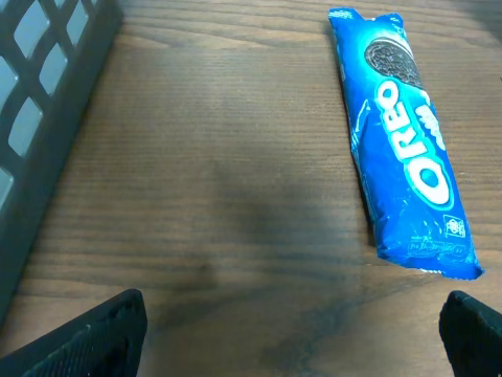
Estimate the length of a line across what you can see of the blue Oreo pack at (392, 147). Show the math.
Physical size ≈ 5.1 cm
Edges: (355, 158), (440, 133)
Apparent size = sqrt((440 - 355)^2 + (158 - 133)^2) = 89 px
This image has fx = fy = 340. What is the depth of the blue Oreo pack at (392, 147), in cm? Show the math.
Distance = focal length * physical size / apparent size = 340 * 5.1 / 89 = 19.5 cm
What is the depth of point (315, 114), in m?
0.23
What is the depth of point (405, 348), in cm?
16.9
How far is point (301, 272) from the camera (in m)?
0.18
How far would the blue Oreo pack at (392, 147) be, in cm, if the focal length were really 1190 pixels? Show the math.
Distance = focal length * physical size / apparent size = 1190 * 5.1 / 89 = 68.2 cm
